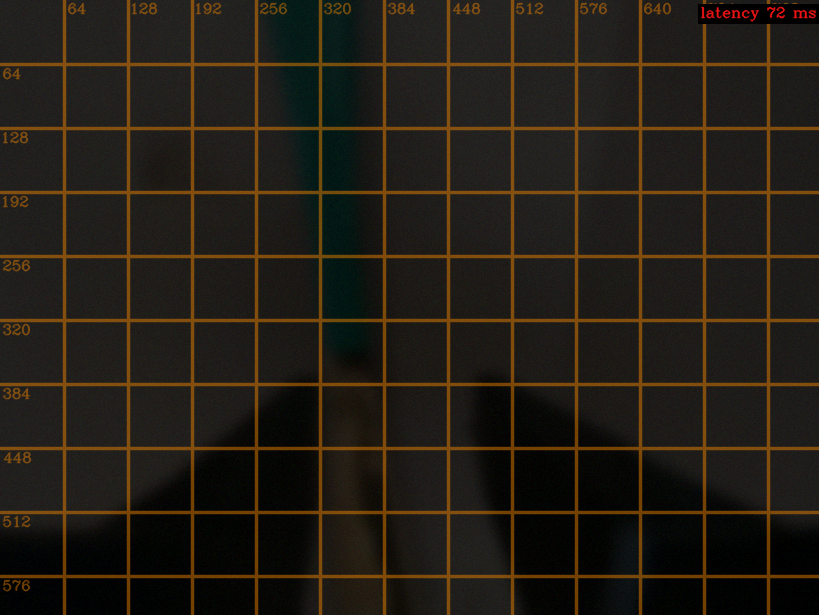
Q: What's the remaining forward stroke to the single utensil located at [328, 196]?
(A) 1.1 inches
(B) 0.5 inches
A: (A)
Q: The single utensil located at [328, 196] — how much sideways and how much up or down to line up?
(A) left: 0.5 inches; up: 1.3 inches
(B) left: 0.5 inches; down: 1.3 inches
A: (A)
